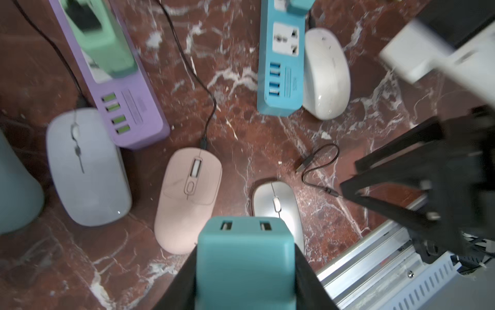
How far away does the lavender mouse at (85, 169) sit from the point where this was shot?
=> 0.164 metres
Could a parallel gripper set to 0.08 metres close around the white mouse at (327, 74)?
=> yes
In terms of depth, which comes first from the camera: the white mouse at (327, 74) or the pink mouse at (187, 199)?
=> the pink mouse
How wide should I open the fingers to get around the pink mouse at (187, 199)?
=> 0.055 metres
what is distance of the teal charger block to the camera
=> 0.070 metres
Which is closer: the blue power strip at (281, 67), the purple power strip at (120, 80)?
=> the purple power strip
